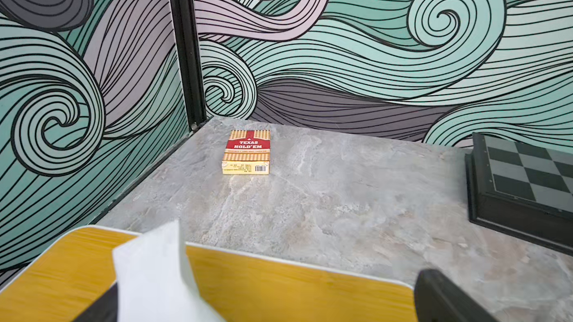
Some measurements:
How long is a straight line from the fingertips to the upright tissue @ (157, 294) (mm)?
Close to 43 mm.
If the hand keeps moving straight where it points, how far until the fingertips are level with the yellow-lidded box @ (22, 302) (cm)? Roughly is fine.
The yellow-lidded box @ (22, 302) is 2 cm ahead.
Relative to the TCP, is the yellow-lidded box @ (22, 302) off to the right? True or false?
false
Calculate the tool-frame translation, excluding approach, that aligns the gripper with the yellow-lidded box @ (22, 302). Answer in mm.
It's 121 mm left and 38 mm down.
